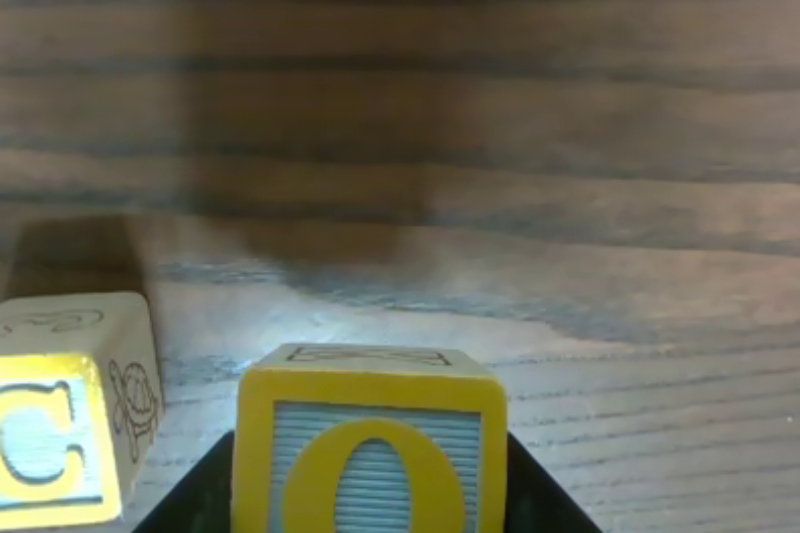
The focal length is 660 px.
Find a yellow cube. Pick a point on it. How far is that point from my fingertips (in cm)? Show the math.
Where the fingertips would meet: pixel (349, 469), depth ≈ 9.5 cm
Yellow cube: pixel (372, 431), depth ≈ 7.1 cm
Forward = object depth − fingertip depth = 7.1 − 9.5 = -2.4 cm
Right of the fingertips ≈ 0.3 cm
Down from the fingertips ≈ -1.3 cm
Total distance = √(forward² + right² + down²) = √((-2.4)² + 0.3² + (-1.3)²) = 2.7 cm
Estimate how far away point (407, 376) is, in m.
0.072
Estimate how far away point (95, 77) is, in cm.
11.9
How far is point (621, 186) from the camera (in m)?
0.129
